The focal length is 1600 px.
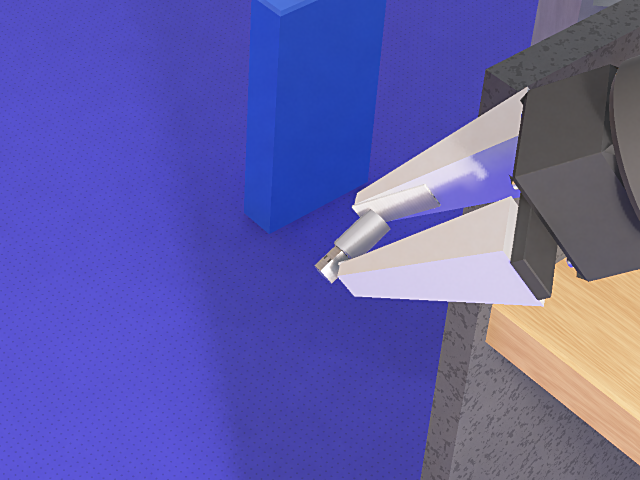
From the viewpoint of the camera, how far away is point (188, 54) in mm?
2326

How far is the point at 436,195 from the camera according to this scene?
63.0cm

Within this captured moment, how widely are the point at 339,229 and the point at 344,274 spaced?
1.449 metres

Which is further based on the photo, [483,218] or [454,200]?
[454,200]

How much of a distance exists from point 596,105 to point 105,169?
1.610 meters

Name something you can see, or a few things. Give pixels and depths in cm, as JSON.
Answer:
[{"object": "plug", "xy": [353, 243], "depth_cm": 63.1}]

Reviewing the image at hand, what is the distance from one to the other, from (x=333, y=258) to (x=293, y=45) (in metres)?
1.254

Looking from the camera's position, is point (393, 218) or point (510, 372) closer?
point (393, 218)

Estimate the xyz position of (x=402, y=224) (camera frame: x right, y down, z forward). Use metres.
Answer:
(0.107, -0.020, 2.078)

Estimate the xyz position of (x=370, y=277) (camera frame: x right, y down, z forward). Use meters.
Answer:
(0.019, 0.014, 0.609)

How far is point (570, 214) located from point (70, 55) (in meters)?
1.814

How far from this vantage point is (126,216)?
205.8 cm

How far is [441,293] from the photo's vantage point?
598 mm

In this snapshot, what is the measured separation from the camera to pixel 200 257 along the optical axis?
201.0cm

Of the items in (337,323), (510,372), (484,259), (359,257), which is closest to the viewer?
(484,259)

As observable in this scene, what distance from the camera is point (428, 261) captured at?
23.00 inches

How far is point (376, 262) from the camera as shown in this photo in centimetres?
60.6

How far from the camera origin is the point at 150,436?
1.789 metres
